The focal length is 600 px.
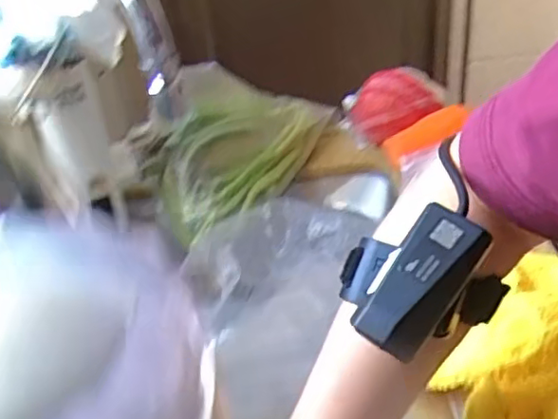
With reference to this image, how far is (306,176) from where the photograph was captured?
0.685 meters

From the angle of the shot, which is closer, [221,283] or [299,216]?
[221,283]

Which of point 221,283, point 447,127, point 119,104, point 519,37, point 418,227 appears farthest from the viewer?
point 519,37

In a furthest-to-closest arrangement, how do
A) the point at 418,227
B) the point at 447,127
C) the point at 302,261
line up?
the point at 447,127 → the point at 302,261 → the point at 418,227

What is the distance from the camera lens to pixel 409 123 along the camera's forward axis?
2.142ft

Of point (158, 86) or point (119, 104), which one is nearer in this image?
point (158, 86)

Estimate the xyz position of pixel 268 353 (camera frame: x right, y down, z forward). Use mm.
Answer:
(-9, 111, 463)

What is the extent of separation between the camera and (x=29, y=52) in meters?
0.423

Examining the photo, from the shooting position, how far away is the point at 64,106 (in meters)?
0.536

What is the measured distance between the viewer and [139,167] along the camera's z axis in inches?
24.50

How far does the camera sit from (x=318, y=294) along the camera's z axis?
1.659 ft

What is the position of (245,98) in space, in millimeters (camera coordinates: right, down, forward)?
(-38, -124, 673)

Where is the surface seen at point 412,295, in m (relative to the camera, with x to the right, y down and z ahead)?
(0.057, 0.037, 0.260)

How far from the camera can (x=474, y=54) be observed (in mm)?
1385

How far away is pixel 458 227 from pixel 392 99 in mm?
416

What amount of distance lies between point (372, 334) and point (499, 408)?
15.7 cm

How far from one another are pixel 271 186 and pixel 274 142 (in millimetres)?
64

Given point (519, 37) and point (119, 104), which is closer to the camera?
point (119, 104)

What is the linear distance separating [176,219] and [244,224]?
0.248 ft

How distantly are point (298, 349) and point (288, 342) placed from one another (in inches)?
0.57

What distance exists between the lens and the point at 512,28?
139.7cm

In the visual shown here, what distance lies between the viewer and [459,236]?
0.269 meters

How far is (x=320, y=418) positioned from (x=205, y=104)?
0.416 m
